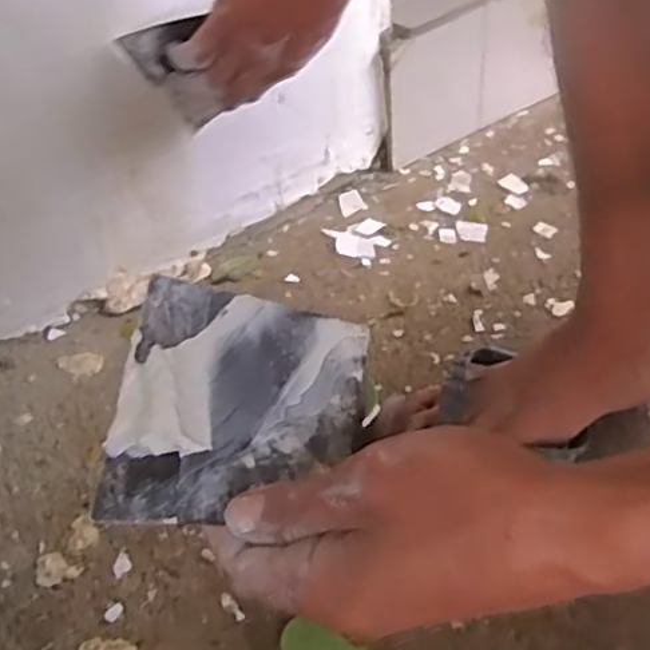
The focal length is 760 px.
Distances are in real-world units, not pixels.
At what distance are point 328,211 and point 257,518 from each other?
0.479 metres

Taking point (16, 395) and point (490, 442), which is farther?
point (16, 395)

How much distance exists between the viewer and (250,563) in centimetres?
25.9

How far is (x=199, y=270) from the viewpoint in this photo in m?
0.650

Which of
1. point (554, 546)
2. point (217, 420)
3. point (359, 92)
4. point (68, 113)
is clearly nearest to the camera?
point (554, 546)

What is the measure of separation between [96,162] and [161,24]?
4.47 inches

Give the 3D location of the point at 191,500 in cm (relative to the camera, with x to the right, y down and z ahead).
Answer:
(-5.0, 6.5, 28.5)

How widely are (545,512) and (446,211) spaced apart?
521mm

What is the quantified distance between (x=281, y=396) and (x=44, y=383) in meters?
0.343

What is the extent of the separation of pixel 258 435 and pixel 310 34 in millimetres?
305

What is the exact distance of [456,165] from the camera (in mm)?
760

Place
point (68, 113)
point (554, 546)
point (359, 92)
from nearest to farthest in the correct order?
1. point (554, 546)
2. point (68, 113)
3. point (359, 92)

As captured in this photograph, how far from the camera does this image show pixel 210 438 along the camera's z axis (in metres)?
0.292

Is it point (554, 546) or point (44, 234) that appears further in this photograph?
point (44, 234)

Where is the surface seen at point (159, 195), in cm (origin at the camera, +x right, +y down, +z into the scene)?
(-13.1, -10.3, 60.5)

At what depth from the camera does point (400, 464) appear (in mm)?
231

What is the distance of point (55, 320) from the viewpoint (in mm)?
610

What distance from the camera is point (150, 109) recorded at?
1.848 ft

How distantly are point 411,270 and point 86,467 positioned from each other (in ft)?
1.002

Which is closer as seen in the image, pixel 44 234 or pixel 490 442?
pixel 490 442

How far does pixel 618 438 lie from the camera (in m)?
0.516

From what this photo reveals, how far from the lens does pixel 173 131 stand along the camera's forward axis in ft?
1.907

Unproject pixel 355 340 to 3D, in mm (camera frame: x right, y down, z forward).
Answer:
(11, 6, 288)
